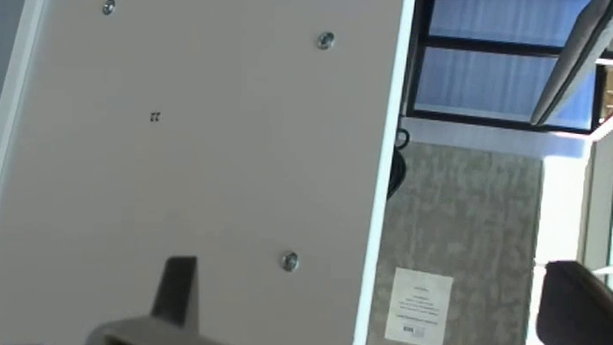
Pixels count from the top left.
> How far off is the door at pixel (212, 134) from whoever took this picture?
Depth: 0.30 m.
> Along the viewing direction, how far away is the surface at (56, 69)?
The depth is 0.37 m.
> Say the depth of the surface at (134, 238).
It's about 0.31 m away.
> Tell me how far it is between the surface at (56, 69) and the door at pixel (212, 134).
Around 0.13 m, point to point.
